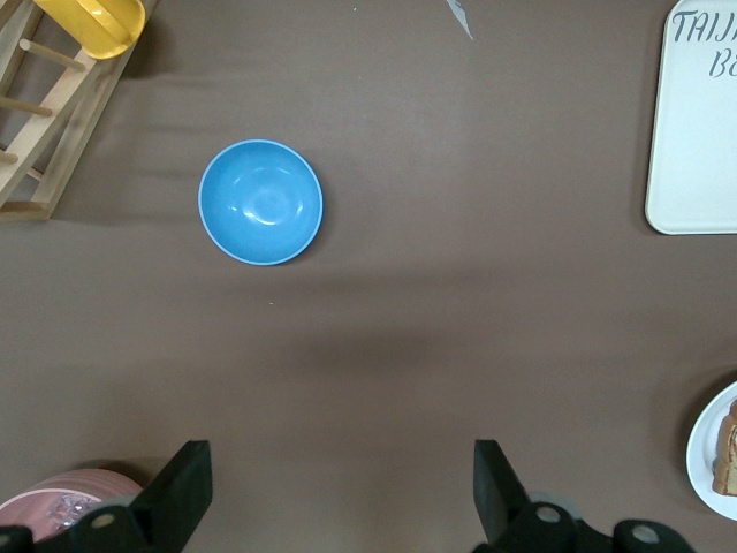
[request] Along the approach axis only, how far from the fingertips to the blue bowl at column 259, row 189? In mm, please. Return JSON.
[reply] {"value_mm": 363}
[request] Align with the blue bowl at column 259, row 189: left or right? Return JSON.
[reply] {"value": "left"}
